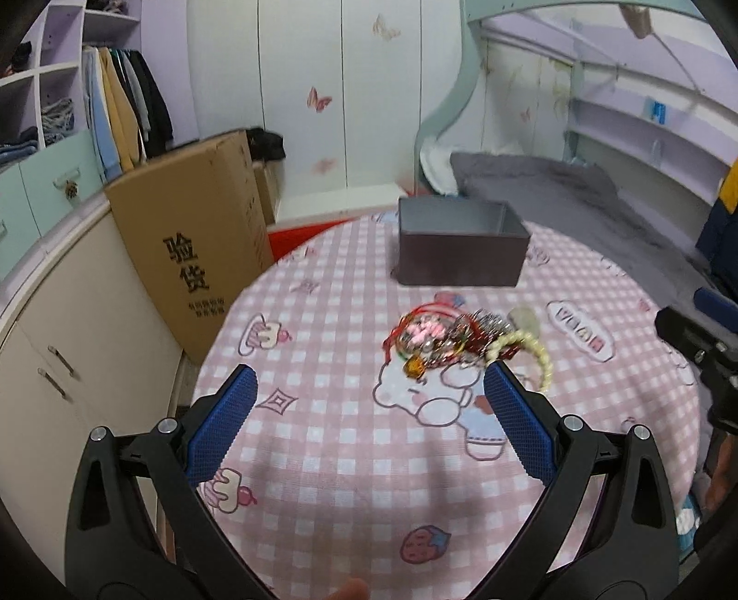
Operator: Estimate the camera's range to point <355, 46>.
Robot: The camera is 100.5 cm from point <355, 46>.
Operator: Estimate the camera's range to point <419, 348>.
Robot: The camera is 23.7 cm from point <419, 348>.
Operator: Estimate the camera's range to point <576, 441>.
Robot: The camera is 5.4 cm from point <576, 441>.
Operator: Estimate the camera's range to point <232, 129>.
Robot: The camera is 112.4 cm from point <232, 129>.
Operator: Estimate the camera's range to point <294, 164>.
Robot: The camera is 132.4 cm from point <294, 164>.
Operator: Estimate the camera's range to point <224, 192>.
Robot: The camera is 67.6 cm from point <224, 192>.
